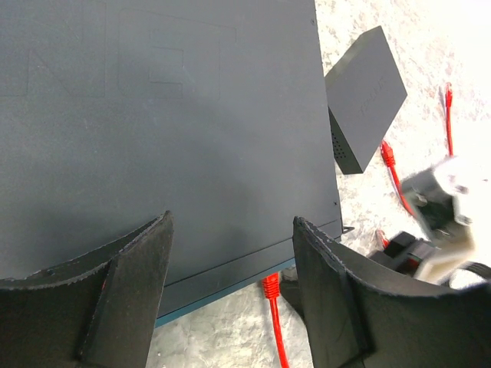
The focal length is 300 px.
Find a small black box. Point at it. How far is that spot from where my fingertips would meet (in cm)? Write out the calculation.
Where the fingertips would meet: pixel (232, 221), depth ≈ 14.9 cm
Small black box: pixel (367, 93), depth ≈ 33.4 cm
Ahead = object depth - fingertip depth = 33.4 - 14.9 = 18.5 cm
Right of the fingertips ≈ 14.3 cm
Down from the fingertips ≈ -12.1 cm
Distance = sqrt(ahead^2 + right^2 + down^2) = sqrt(18.5^2 + 14.3^2 + (-12.1)^2) = 26.3 cm
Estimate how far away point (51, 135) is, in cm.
13.4
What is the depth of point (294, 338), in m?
0.29
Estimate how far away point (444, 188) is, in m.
0.14
